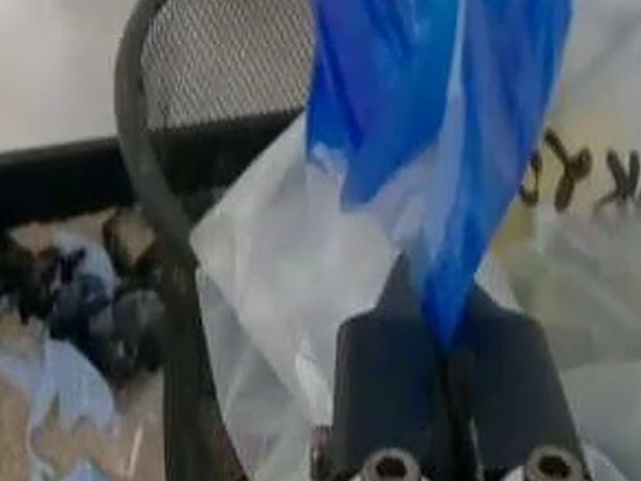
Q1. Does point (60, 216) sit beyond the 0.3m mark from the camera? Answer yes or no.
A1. Yes

